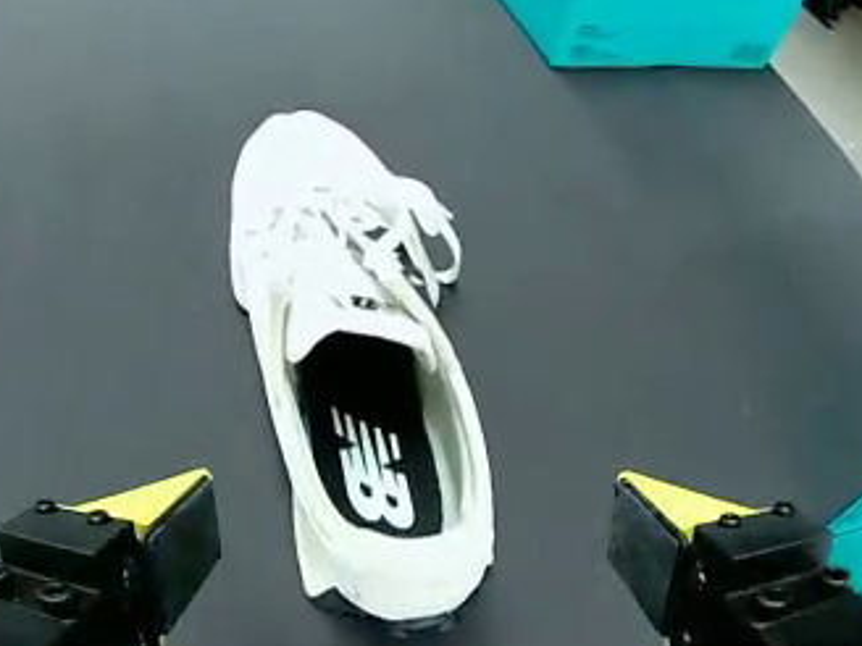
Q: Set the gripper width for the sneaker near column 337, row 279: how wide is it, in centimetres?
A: 7.4 cm
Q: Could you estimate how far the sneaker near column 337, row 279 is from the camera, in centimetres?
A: 20.7 cm
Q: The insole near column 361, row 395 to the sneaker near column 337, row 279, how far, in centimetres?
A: 6.8 cm
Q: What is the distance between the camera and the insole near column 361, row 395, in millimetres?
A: 249 mm
